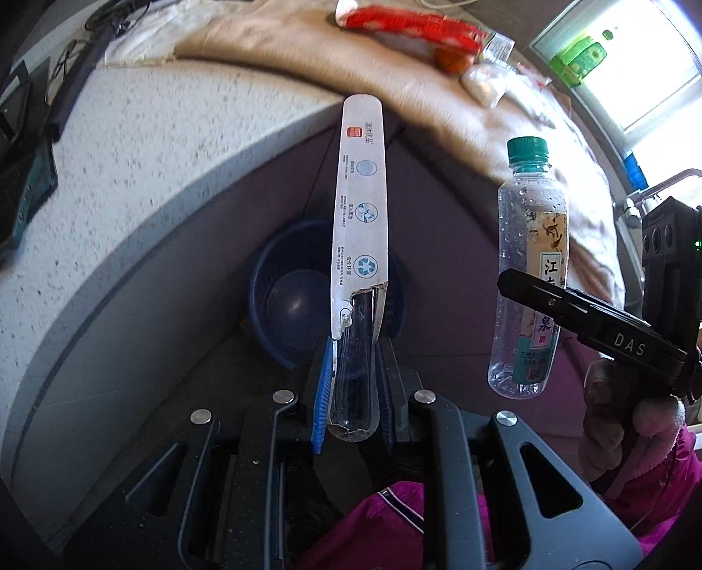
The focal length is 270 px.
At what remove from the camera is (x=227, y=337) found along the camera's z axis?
768 mm

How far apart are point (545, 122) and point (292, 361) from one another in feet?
1.574

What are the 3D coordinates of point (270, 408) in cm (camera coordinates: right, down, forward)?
(-2.4, 3.9, 7.1)

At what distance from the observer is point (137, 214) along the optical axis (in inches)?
4.36

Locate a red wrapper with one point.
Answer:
(412,26)

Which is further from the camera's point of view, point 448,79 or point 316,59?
point 448,79

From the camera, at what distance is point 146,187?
115 mm

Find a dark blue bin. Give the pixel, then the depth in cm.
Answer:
(285, 298), 56.6 cm

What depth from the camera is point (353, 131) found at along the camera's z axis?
150 millimetres

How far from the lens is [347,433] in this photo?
10.5cm

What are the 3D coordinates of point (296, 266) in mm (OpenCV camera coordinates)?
(-118, -25, 571)

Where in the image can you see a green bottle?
[578,57]

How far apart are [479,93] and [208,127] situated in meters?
0.257

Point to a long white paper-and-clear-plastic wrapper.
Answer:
(360, 205)

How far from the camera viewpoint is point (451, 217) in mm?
310

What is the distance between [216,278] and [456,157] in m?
0.323

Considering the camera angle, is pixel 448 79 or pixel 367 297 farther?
pixel 448 79

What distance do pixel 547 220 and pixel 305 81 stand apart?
0.201 meters

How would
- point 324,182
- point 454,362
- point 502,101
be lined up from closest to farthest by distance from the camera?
point 502,101 → point 324,182 → point 454,362

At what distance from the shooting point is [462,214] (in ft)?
0.971

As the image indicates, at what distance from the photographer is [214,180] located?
0.477ft
